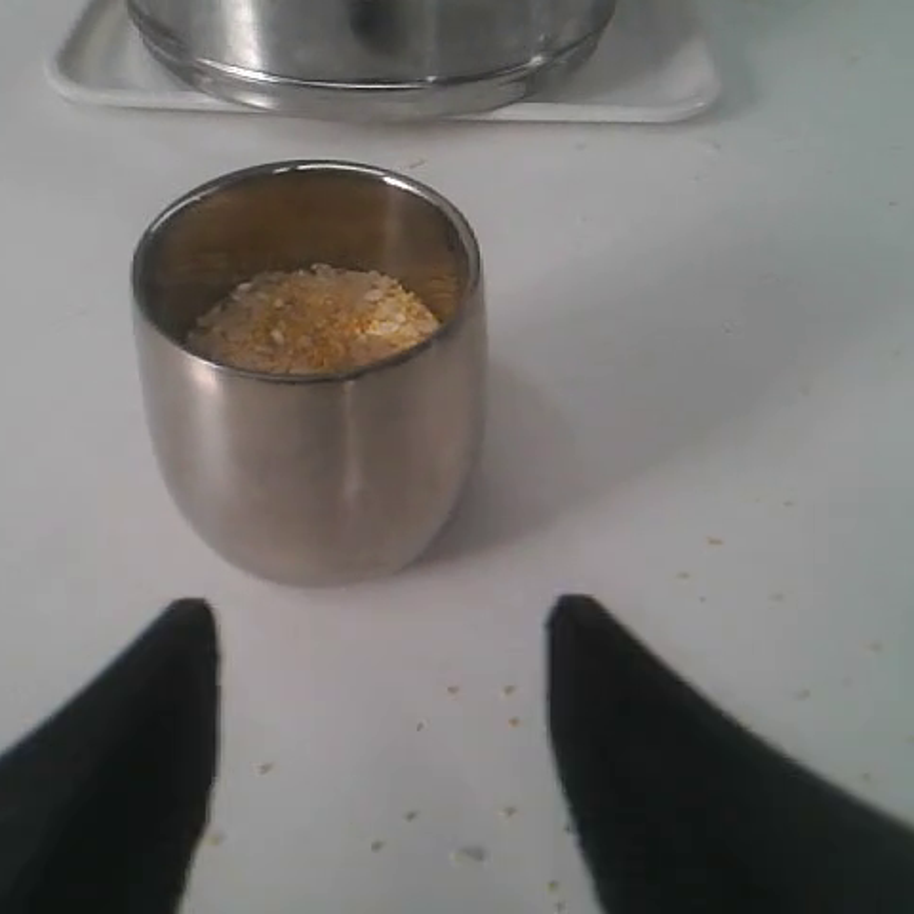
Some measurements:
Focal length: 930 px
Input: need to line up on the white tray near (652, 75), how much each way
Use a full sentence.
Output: Relative to where the gripper currently aims, the white tray lies 11.1 cm to the right and 6.6 cm up.
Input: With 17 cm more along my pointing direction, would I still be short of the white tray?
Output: yes
